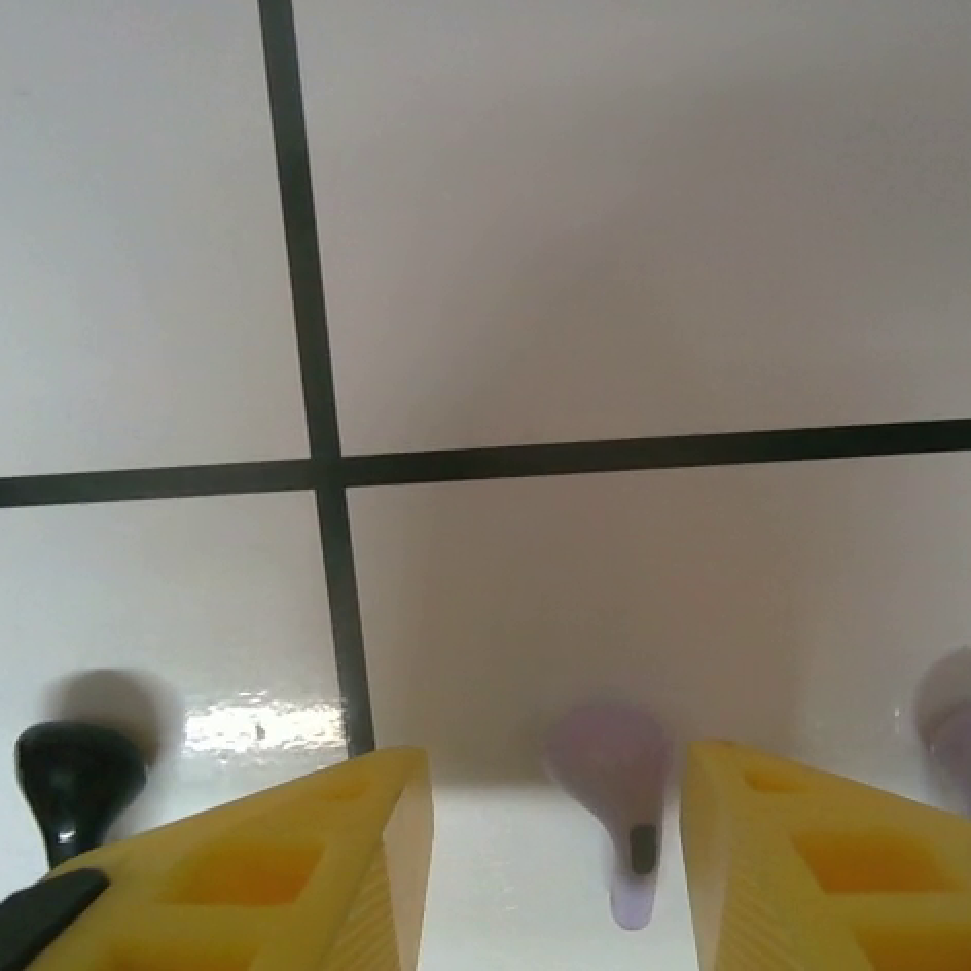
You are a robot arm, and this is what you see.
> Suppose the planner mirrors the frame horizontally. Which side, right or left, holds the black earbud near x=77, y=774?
Right
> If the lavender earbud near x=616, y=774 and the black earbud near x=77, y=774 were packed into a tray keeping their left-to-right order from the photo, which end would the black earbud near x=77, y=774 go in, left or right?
Left
